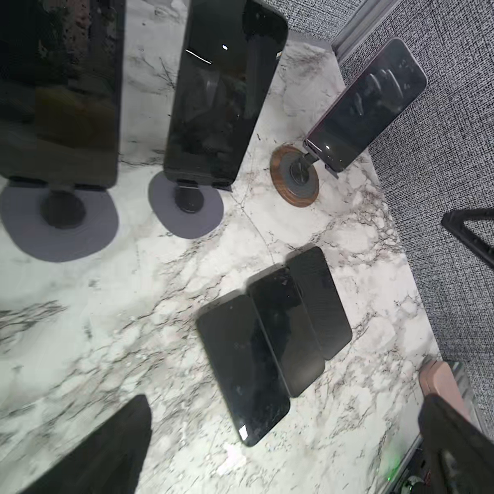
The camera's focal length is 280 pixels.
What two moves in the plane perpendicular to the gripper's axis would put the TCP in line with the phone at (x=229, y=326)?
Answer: Left: 58 millimetres / down: 122 millimetres
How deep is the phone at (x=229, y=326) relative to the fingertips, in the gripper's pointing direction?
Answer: 184 millimetres
